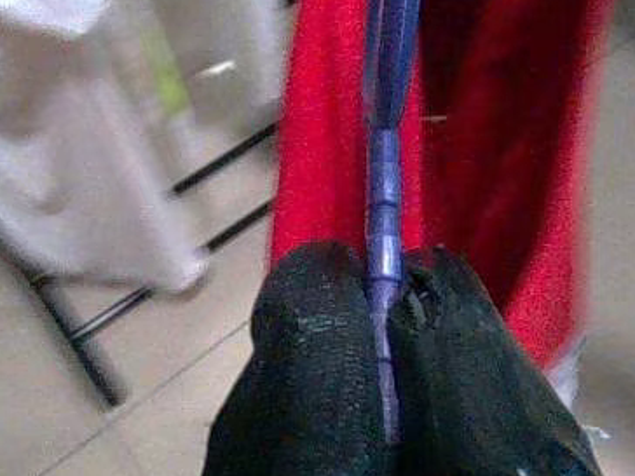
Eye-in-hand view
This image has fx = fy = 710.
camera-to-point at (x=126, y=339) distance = 101.3 cm
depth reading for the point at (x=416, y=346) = 7.0 cm
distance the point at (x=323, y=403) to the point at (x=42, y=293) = 100.8 cm
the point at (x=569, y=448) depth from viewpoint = 6.2 cm
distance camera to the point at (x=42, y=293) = 99.2 cm
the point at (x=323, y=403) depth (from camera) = 6.3 cm
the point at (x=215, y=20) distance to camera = 89.1 cm
